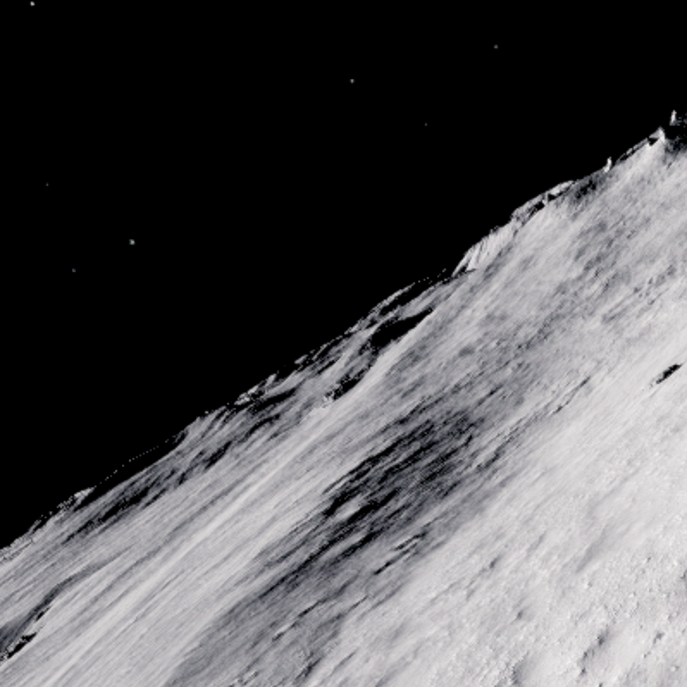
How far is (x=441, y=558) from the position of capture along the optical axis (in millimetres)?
12335

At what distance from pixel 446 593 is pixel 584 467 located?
4.18 metres

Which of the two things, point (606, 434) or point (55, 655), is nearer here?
point (606, 434)

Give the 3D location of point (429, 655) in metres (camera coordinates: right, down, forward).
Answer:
(1.32, 4.71, 8.03)

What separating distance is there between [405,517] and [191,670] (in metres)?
7.47

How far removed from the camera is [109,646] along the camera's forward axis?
27873 millimetres

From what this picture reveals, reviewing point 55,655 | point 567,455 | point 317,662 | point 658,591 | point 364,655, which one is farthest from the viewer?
point 55,655

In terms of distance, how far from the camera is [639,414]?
12388 millimetres

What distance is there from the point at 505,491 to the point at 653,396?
4.52m

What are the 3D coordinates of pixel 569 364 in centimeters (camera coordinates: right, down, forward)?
(1161, 114, 2726)

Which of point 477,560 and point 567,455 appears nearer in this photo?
point 477,560

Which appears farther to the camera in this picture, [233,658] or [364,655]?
[233,658]

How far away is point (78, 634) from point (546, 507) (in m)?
60.7

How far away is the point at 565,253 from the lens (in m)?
70.7

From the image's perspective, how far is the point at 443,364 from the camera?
59.1 metres

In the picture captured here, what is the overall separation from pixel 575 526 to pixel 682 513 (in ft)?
8.26

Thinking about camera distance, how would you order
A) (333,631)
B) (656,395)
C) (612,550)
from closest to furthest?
(612,550) < (333,631) < (656,395)

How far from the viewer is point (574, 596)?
6.64 m

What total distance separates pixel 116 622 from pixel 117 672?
1660 cm

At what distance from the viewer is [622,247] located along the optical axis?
167 feet

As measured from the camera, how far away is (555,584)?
7343 millimetres

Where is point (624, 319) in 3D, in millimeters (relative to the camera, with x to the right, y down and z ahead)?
(15280, -1222, 28729)

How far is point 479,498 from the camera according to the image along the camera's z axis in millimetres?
15581
